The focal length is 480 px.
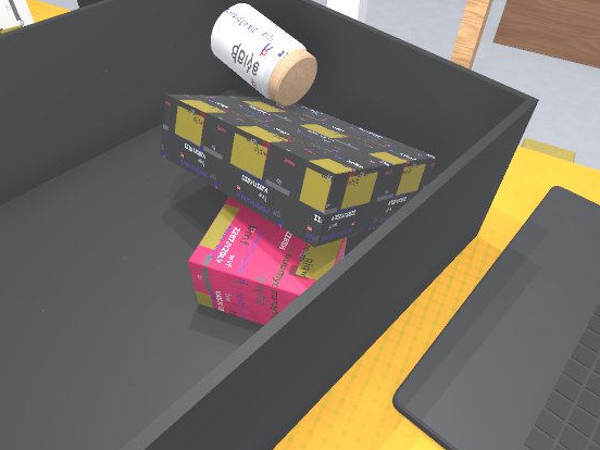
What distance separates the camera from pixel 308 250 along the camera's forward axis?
0.410 m

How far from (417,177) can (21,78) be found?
39.5 centimetres

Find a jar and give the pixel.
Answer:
[263, 54]

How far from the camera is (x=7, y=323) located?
431 millimetres

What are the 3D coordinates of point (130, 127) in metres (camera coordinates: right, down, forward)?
(-0.210, -0.121, 0.596)

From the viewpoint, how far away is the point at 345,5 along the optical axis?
1872 millimetres

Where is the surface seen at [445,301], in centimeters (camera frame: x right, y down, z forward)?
(13.9, 7.3, 46.1)

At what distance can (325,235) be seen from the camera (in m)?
0.365

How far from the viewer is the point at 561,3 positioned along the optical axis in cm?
237.1

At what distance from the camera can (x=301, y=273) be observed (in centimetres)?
39.4

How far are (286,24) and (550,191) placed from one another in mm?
355

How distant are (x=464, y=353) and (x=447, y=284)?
81mm

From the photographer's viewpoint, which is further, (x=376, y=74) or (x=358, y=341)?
(x=376, y=74)

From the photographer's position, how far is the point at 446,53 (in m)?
2.553

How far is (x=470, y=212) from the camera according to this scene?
0.429 meters

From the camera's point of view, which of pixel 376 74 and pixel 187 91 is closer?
pixel 376 74

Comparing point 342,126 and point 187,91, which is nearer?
point 342,126

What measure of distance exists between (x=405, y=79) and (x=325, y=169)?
0.591 ft

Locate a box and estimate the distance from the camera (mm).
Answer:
(255, 264), 399 mm
